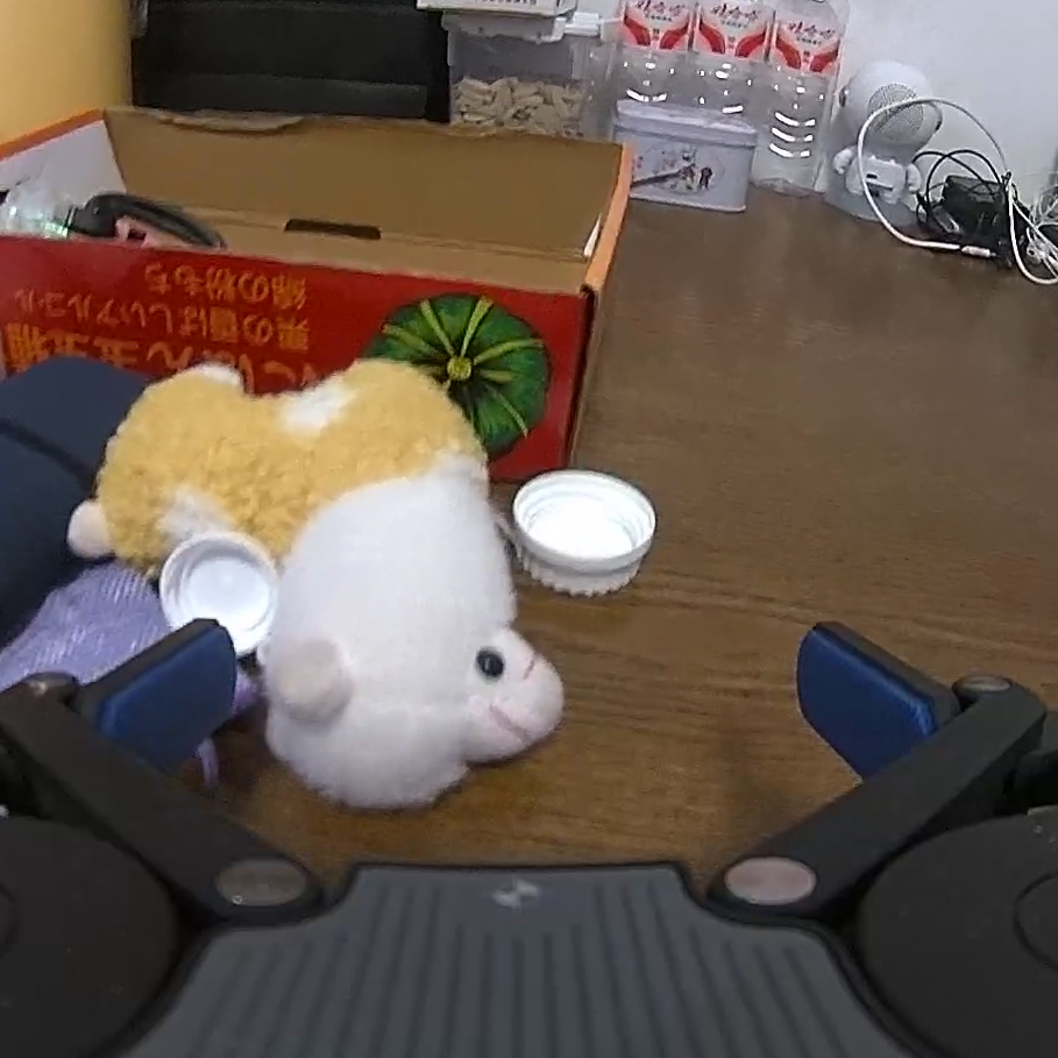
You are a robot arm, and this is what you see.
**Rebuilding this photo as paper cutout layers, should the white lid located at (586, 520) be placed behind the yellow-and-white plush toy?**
yes

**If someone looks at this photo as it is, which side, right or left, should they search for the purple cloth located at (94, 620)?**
left

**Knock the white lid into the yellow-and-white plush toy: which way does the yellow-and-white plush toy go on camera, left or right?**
left

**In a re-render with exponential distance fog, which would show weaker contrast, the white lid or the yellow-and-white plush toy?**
the white lid

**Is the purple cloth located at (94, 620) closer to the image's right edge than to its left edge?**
no

